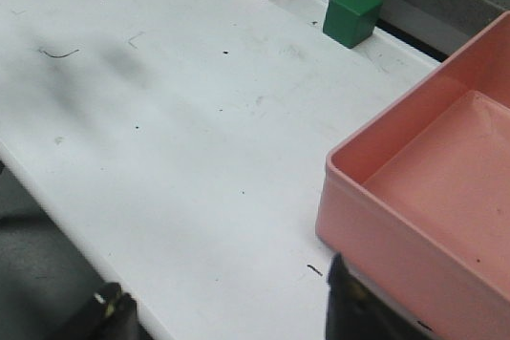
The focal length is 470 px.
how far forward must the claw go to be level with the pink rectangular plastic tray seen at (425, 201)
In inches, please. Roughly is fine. Approx. 13 in.
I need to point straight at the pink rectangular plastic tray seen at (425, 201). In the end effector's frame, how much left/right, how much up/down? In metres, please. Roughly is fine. 0.19 m right and 0.11 m down.
